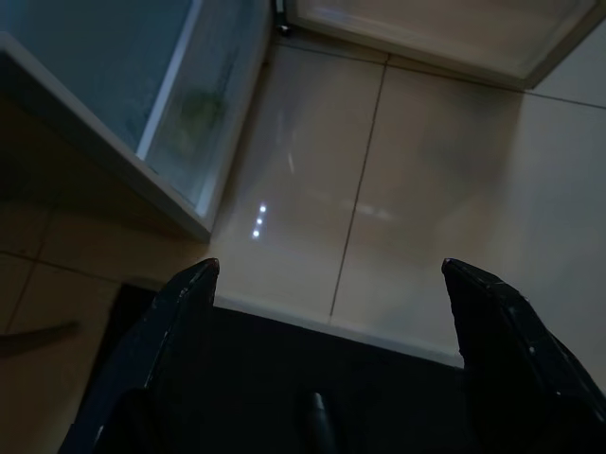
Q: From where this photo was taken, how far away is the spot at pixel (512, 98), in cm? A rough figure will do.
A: 80
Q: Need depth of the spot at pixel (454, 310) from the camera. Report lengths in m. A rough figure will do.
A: 0.10
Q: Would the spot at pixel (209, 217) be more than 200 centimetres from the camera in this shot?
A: no
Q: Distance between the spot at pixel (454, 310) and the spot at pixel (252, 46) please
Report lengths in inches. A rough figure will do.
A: 30
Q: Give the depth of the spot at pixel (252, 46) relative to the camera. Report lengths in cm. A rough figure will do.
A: 75
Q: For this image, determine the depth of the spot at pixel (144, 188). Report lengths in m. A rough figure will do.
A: 0.43
